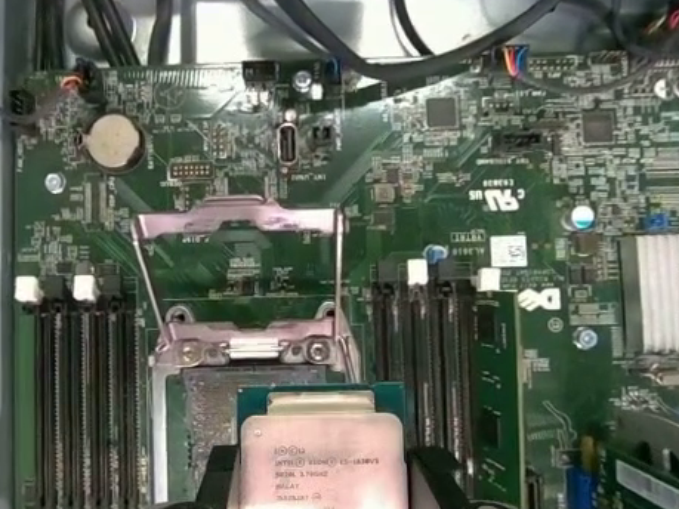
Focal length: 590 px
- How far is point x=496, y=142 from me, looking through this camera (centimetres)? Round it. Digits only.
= 22
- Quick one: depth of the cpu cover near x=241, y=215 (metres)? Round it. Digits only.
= 0.22
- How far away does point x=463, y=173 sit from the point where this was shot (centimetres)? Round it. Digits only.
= 22
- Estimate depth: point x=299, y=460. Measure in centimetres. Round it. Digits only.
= 16
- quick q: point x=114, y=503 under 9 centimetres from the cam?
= No
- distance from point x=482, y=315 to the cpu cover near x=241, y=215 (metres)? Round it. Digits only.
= 0.09
